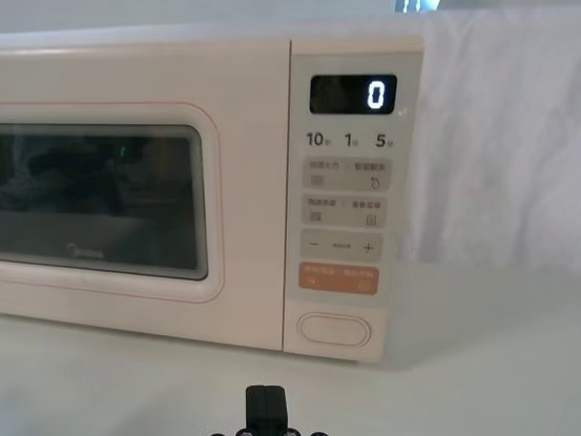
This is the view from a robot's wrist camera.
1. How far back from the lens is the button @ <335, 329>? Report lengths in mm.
Approximately 328 mm
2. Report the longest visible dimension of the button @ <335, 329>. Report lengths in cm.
Approximately 5.7 cm
